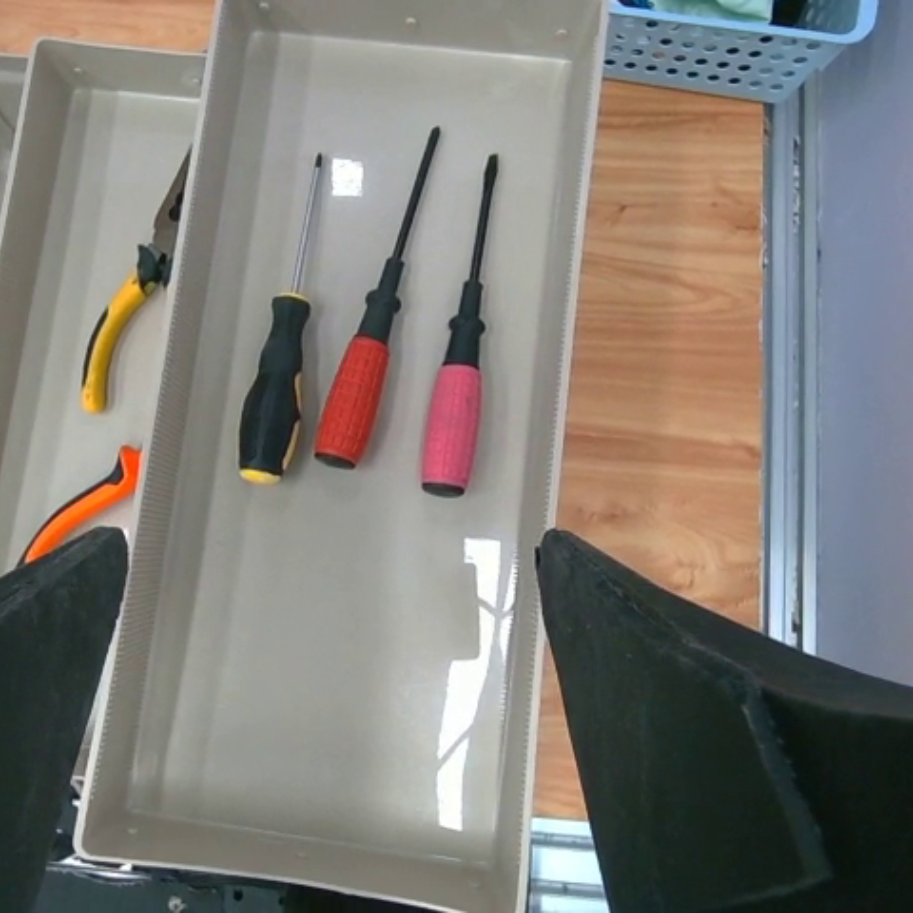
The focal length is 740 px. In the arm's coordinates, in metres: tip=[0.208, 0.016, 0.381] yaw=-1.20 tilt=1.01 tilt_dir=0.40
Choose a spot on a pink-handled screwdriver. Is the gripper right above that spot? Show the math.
Pink-handled screwdriver: at (453, 419)
Going straight down, the gripper lands at: (365, 554)
Gap right in the image ≈ 0.039 m
Gap up in the image ≈ 0.057 m
Image right, in the arm's axes = (cos(yaw), sin(yaw)) = (cos(-1.20), sin(-1.20)) = (0.362, -0.932)
Image up, in the arm's axes = (-sin(yaw), cos(yaw)) = (0.932, 0.362)
Move = gap right × image right + gap up × image up = 0.039 × (0.362, -0.932) + 0.057 × (0.932, 0.362) = (0.067, -0.016) m
Goal = tip + move = (0.208, 0.016) + (0.067, -0.016) = (0.275, 0.000) m
Distance to move = √(0.067² + (-0.016)²) = 0.069 m
Lined up (within 0.02 m)? 0.069 ≥ 0.02, so no
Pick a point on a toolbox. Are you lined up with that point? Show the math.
Toolbox: at (318, 708)
Going straight down, the gripper lands at: (365, 554)
Gap right in the image ≈ -0.020 m
Gap up in the image ≈ -0.065 m
Image right, in the arm's axes = (cos(yaw), sin(yaw)) = (cos(-1.20), sin(-1.20)) = (0.362, -0.932)
Image up, in the arm's axes = (-sin(yaw), cos(yaw)) = (0.932, 0.362)
Move = gap right × image right + gap up × image up = -0.020 × (0.362, -0.932) + (-0.065) × (0.932, 0.362) = (-0.068, -0.005) m
Goal = tip + move = (0.208, 0.016) + (-0.068, -0.005) = (0.140, 0.011) m
Distance to move = √((-0.068)² + (-0.005)²) = 0.068 m
Lined up (within 0.02 m)? 0.068 ≥ 0.02, so no
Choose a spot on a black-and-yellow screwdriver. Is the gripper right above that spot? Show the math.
Black-and-yellow screwdriver: at (272, 404)
Going straight down, the gripper lands at: (365, 554)
Gap right in the image ≈ -0.038 m
Gap up in the image ≈ 0.063 m
Image right, in the arm's axes = (cos(yaw), sin(yaw)) = (cos(-1.20), sin(-1.20)) = (0.362, -0.932)
Image up, in the arm's axes = (-sin(yaw), cos(yaw)) = (0.932, 0.362)
Move = gap right × image right + gap up × image up = -0.038 × (0.362, -0.932) + 0.063 × (0.932, 0.362) = (0.045, 0.058) m
Goal = tip + move = (0.208, 0.016) + (0.045, 0.058) = (0.253, 0.074) m
Distance to move = √(0.045² + 0.058²) = 0.073 m
Lined up (within 0.02 m)? 0.073 ≥ 0.02, so no
